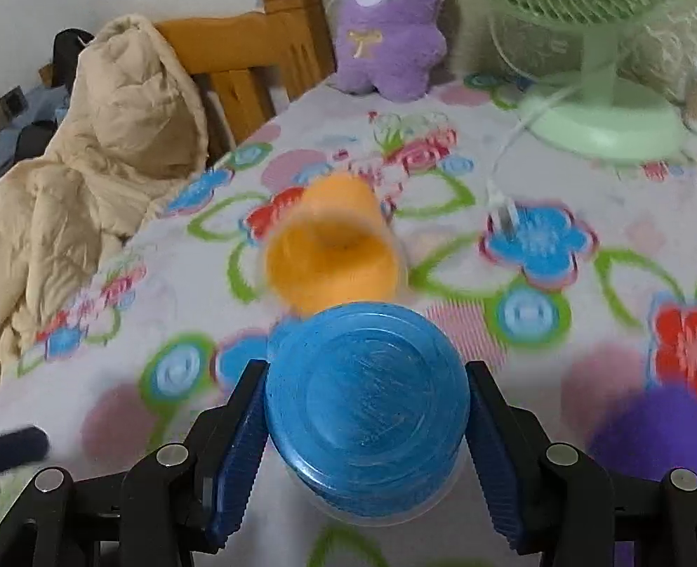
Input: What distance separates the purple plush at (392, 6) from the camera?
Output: 37.6 cm.
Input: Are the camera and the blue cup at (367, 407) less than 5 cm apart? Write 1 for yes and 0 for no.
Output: 0
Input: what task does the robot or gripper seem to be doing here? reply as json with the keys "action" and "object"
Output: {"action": "gripping and moving", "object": "blue cup-like item"}
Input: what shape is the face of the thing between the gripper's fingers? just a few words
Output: round, like a circle
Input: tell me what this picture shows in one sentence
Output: a black gripper holds a round blue object over a table with a flowery cloth, with an orange cup, a purple plush toy and a pale green fan further back.
